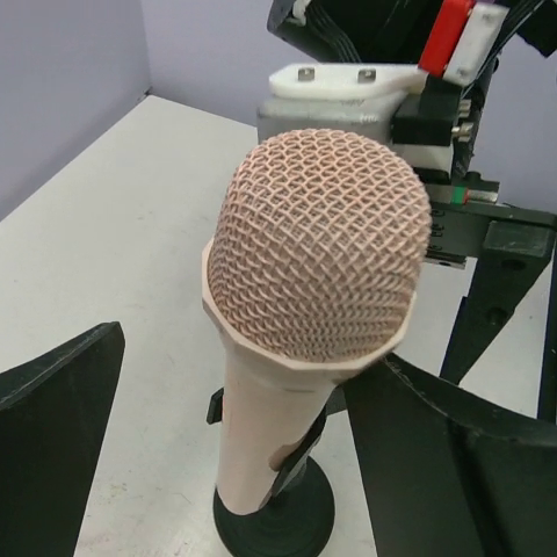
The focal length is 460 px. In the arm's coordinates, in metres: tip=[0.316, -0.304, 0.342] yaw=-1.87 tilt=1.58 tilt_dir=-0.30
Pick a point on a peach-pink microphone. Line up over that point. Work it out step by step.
Peach-pink microphone: at (317, 248)
Spot straight below the gripper: (230, 537)
Gap right in the picture: about 0.017 m
Gap up in the picture: about -0.024 m (measured parallel to the ground, though from here the point appears above the landing spot)
Picture right, in the arm's axes = (cos(yaw), sin(yaw)) = (cos(-1.87), sin(-1.87)) = (-0.295, -0.956)
Picture up, in the arm's axes = (-sin(yaw), cos(yaw)) = (0.956, -0.295)
Move = gap right * picture right + gap up * picture up = 0.017 * (-0.295, -0.956) + (-0.024) * (0.956, -0.295) = (-0.028, -0.009) m
New position = tip + move = (0.316, -0.304) + (-0.028, -0.009) = (0.288, -0.313) m
Length of the move = sqrt((-0.028)^2 + (-0.009)^2) = 0.029 m
Lined up already (within 0.02 m)? 0.029 >= 0.02, so no
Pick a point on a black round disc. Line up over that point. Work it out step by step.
Black round disc: at (294, 527)
Spot straight below the gripper: (230, 537)
Gap right in the picture: about 0.055 m
Gap up in the picture: about 0.009 m
Picture right, in the arm's axes = (cos(yaw), sin(yaw)) = (cos(-1.87), sin(-1.87)) = (-0.295, -0.956)
Picture up, in the arm's axes = (-sin(yaw), cos(yaw)) = (0.956, -0.295)
Move = gap right * picture right + gap up * picture up = 0.055 * (-0.295, -0.956) + 0.009 * (0.956, -0.295) = (-0.008, -0.055) m
New position = tip + move = (0.316, -0.304) + (-0.008, -0.055) = (0.308, -0.359) m
Length of the move = sqrt((-0.008)^2 + (-0.055)^2) = 0.056 m
Lined up already (within 0.02 m)? 0.056 >= 0.02, so no
